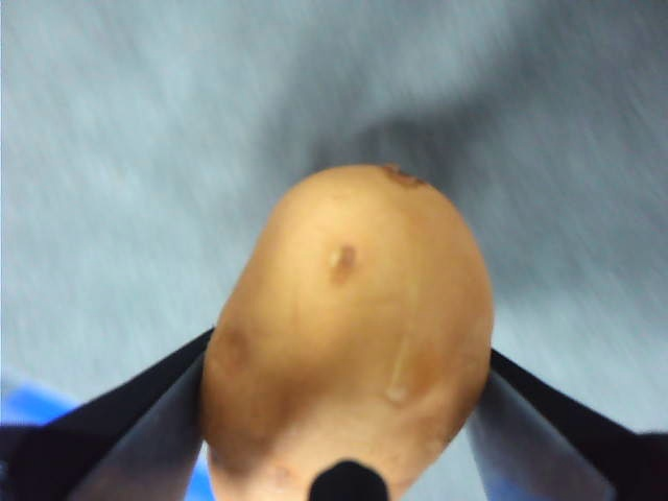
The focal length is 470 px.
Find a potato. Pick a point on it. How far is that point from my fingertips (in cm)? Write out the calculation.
Where the fingertips would meet: pixel (341, 339), depth ≈ 13.4 cm
Potato: pixel (349, 349), depth ≈ 7.7 cm
Ahead = object depth − fingertip depth = 7.7 − 13.4 = -5.7 cm
Right of the fingertips ≈ 0.1 cm
Down from the fingertips ≈ -0.9 cm
Total distance = √(ahead² + right² + down²) = √((-5.7)² + 0.1² + (-0.9)²) = 5.8 cm
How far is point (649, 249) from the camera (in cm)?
13.3
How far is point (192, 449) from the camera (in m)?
0.105
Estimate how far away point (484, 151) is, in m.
0.127
